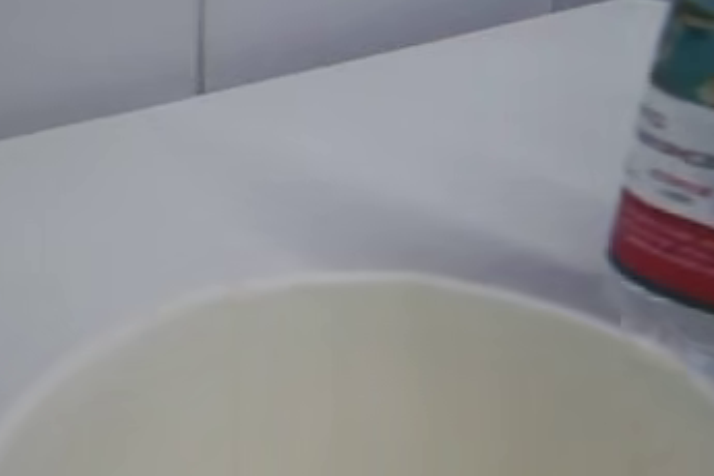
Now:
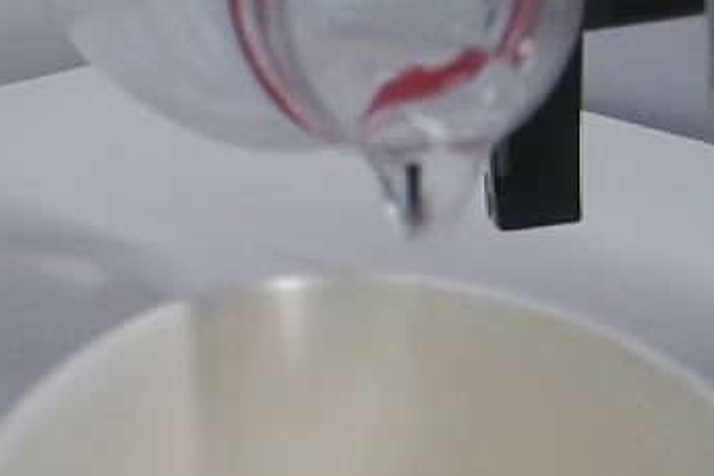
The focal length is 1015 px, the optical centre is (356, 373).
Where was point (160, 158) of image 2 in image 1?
[583, 105]
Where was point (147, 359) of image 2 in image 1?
moved
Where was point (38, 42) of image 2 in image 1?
[448, 3]
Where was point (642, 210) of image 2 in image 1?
out of view
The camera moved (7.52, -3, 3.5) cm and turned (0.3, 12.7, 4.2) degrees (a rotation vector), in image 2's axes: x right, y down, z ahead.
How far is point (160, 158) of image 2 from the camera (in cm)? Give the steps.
In image 1: (583, 105)
Lens distortion: small
Corrected for the turn = (583, 105) rotated by (-0.3, -12.7, -4.2) degrees = (335, 109)
Disparity in x = 335 − 160 = 175 px
Pixels from centre = 335 − 356 = -21 px
Depth = (focal length × move right − pixels from centre × move ahead) / disparity = (1015 × 7.52 − (-21) × 3.5) / 175 = (7632.8 − (-73.5)) / 175 = 7706.3 / 175 = 44.0 cm
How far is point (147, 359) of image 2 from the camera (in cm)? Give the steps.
In image 1: it moved, so can't triangulate
Estimated depth ≈ 9.7 cm
